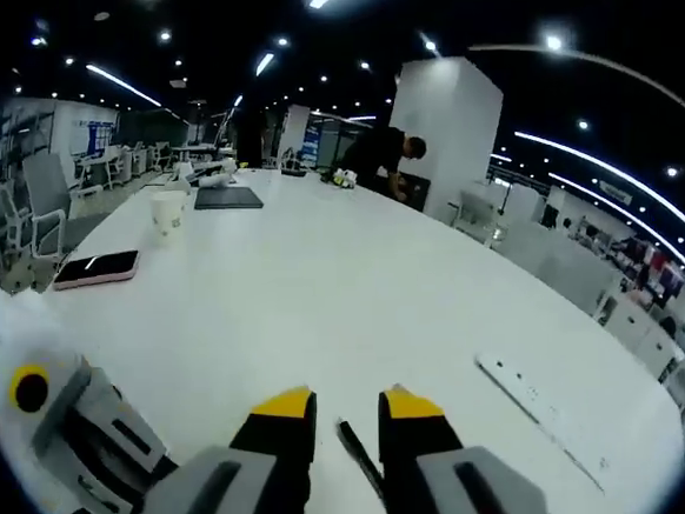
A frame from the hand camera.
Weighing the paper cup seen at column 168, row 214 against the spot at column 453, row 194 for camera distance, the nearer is the paper cup seen at column 168, row 214.
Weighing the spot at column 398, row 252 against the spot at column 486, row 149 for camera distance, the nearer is the spot at column 398, row 252.
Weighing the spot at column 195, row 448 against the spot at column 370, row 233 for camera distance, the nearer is the spot at column 195, row 448.
